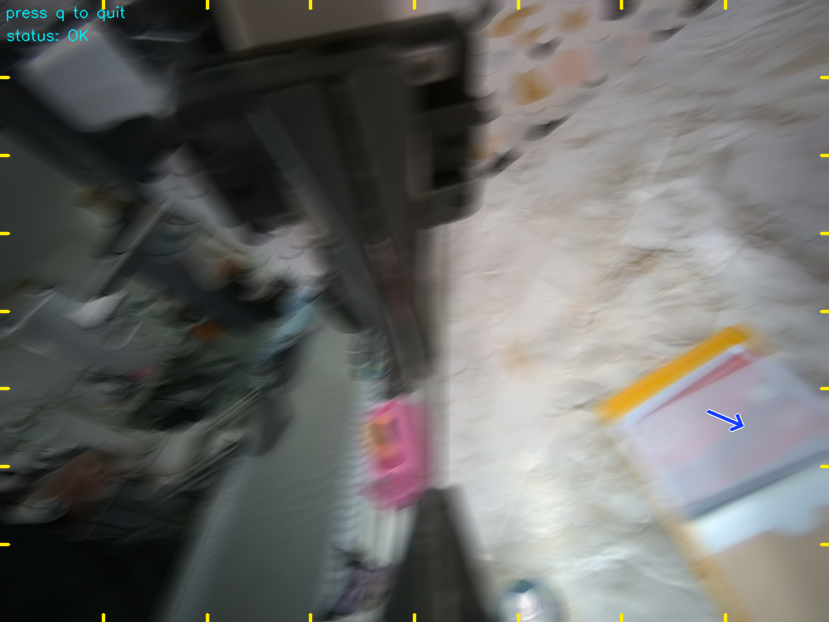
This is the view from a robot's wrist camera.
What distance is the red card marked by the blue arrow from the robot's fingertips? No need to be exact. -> 206 mm.
